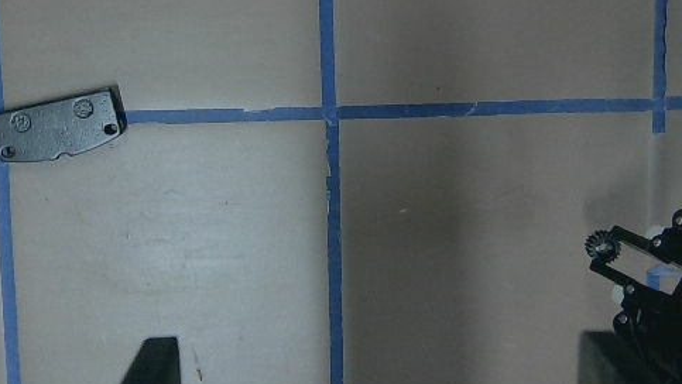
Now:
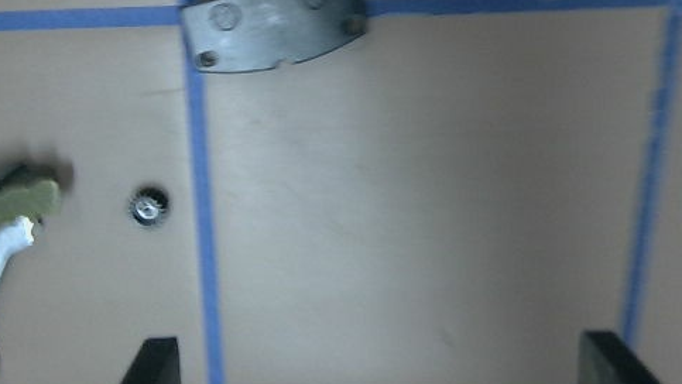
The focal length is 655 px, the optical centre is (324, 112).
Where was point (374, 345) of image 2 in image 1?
hidden
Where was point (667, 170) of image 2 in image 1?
[343, 234]
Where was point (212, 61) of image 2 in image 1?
[12, 153]
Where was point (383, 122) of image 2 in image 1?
[138, 199]
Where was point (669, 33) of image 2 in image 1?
[331, 136]
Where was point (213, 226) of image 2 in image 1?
[13, 281]
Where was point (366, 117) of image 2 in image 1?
[126, 196]
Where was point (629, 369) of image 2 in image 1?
on the gripper
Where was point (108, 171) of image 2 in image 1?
out of view
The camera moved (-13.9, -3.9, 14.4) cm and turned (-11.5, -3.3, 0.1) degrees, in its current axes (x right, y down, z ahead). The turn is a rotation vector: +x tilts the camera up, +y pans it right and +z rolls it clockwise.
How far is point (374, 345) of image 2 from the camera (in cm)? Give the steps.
Match in image 1: hidden, so can't triangulate
Depth: about 38.9 cm
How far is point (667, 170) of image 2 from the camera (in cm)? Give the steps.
Match in image 1: (343, 234)
Lens distortion: small
Without the rotation = (343, 234) rotated by (11.5, 3.3, -0.1) degrees = (380, 101)
Disparity in x = 380 - 667 = -287 px
Pixels from centre = 380 - 324 = 56 px
Depth = (focal length * move right - pixels from centre * move ahead) / disparity = (655 * (-13.9) - 56 * 14.4) / (-287) = (-9104.5 - 806.4) / (-287) = -9910.9 / (-287) = 34.5 cm
